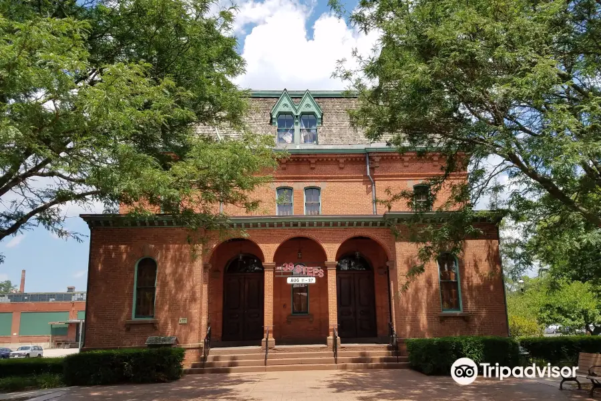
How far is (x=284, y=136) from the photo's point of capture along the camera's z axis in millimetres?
20953

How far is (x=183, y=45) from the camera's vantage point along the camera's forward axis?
494 inches

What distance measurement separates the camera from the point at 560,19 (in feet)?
34.6

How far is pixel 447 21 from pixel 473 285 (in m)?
10.2

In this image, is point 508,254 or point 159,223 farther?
point 159,223

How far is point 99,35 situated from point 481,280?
15.1 metres

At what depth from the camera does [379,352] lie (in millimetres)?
16297

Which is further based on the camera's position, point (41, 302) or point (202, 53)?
point (41, 302)

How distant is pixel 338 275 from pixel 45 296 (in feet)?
188

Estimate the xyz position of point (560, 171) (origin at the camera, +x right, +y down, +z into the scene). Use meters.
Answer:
(5.14, -0.57, 8.88)

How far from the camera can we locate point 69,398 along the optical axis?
37.2 ft

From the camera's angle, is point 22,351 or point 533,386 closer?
point 533,386

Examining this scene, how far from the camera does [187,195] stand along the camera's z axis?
38.3 feet

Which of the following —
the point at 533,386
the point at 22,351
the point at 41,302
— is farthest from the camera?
the point at 41,302

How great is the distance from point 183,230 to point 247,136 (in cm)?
533

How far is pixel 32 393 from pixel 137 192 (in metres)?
7.28

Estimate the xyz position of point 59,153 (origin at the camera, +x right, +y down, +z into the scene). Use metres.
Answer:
(-4.90, -0.96, 9.13)

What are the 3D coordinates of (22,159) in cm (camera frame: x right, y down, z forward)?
(-520, -77, 840)

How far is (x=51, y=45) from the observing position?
7762 millimetres

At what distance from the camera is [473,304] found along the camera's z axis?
54.9ft

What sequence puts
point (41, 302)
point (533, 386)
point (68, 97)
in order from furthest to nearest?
point (41, 302)
point (533, 386)
point (68, 97)

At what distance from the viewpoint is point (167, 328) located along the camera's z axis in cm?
1620

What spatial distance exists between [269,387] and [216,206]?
9315mm
